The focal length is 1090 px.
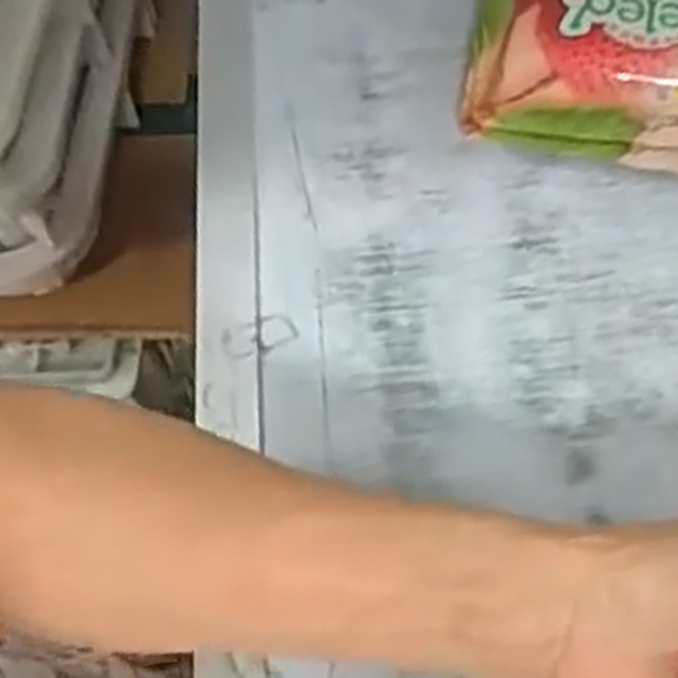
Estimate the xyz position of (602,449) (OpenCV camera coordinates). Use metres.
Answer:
(0.102, 0.043, 0.412)

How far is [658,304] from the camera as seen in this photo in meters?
0.44

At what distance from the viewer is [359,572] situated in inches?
13.21

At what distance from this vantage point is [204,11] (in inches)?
21.40

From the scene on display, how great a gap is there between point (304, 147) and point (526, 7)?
4.63 inches

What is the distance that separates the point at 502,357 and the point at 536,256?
2.00 inches

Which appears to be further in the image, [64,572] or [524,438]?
[524,438]

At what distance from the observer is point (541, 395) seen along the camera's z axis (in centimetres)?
42.8

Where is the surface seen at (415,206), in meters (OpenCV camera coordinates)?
(0.034, -0.057, 0.473)

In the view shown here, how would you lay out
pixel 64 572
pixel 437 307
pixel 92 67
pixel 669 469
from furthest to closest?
1. pixel 92 67
2. pixel 437 307
3. pixel 669 469
4. pixel 64 572

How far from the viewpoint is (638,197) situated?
0.46 m

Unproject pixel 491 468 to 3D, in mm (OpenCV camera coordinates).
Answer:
(59, 50, 414)

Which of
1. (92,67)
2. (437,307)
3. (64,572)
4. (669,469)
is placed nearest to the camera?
(64,572)

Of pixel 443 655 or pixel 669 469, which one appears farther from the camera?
pixel 669 469

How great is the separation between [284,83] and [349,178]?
64 millimetres

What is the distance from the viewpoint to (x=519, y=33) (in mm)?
477

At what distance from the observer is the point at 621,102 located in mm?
461

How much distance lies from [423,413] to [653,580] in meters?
0.13

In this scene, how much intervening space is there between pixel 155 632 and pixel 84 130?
45.8cm

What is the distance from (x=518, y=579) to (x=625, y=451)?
0.335ft

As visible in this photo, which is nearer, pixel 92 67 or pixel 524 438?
pixel 524 438

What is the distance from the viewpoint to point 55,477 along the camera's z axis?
0.34 m

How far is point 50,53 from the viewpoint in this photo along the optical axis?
1.962 ft
